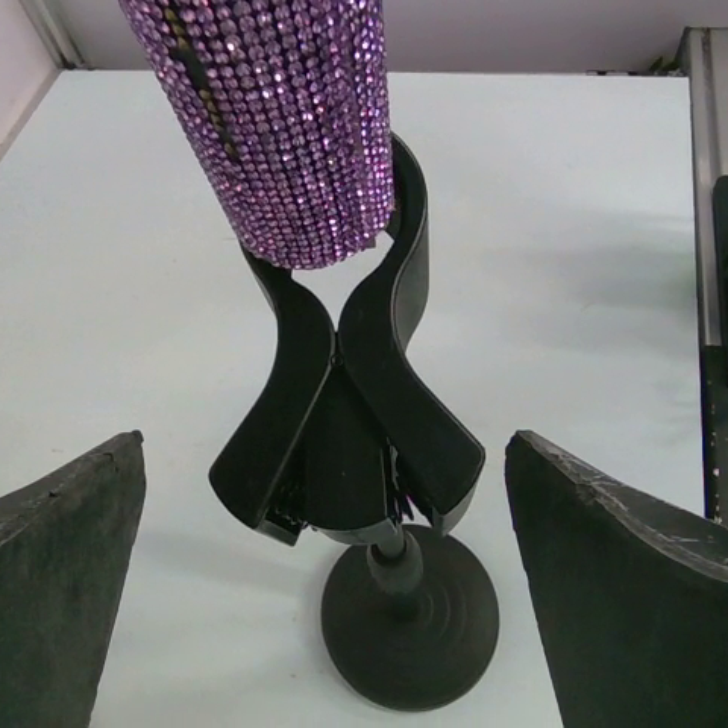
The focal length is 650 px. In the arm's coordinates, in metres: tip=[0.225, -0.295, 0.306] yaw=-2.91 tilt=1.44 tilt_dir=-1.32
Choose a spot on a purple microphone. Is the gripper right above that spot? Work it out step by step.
Purple microphone: pixel (270, 64)
Where the gripper would land: (323, 448)
Error right in the image ≈ 0.008 m, ignoring height (the point only appears left of the landing spot because of the viewpoint)
Error up in the image ≈ 0.024 m
Image right, in the arm's axes = (cos(yaw), sin(yaw)) = (cos(-2.91), sin(-2.91)) = (-0.973, -0.230)
Image up, in the arm's axes = (-sin(yaw), cos(yaw)) = (0.230, -0.973)
Move = error right · image right + error up · image up = 0.008 · (-0.973, -0.230) + 0.024 · (0.230, -0.973) = (-0.002, -0.025) m
Target = tip + move = (0.225, -0.295) + (-0.002, -0.025) = (0.223, -0.320) m
Distance to move = √((-0.002)² + (-0.025)²) = 0.025 m
Lined up (within 0.02 m)? 0.025 ≥ 0.02, so no
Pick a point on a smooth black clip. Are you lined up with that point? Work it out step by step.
Smooth black clip: pixel (351, 448)
Where the gripper would land: (323, 448)
Error right in the image ≈ 0.009 m
Error up in the image ≈ -0.008 m
Image right, in the arm's axes = (cos(yaw), sin(yaw)) = (cos(-2.91), sin(-2.91)) = (-0.973, -0.230)
Image up, in the arm's axes = (-sin(yaw), cos(yaw)) = (0.230, -0.973)
Move = error right · image right + error up · image up = 0.009 · (-0.973, -0.230) + (-0.008) · (0.230, -0.973) = (-0.011, 0.006) m
Target = tip + move = (0.225, -0.295) + (-0.011, 0.006) = (0.214, -0.289) m
Distance to move = √((-0.011)² + 0.006²) = 0.013 m
Lined up (within 0.02 m)? 0.013 < 0.02, so yes
